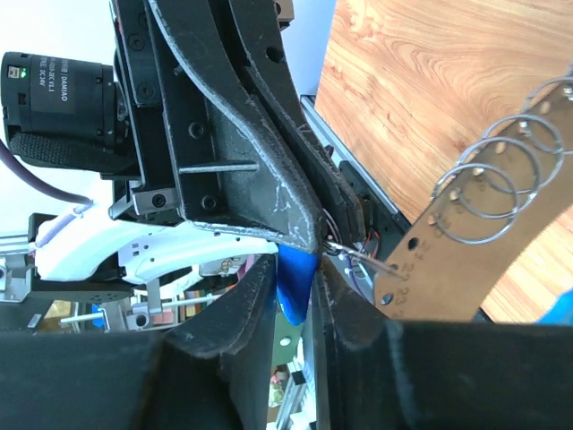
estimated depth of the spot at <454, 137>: 15 in
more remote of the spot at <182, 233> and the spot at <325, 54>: The spot at <325, 54>
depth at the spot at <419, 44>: 17 in
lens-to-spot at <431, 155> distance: 16 in
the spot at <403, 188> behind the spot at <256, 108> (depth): 14 in
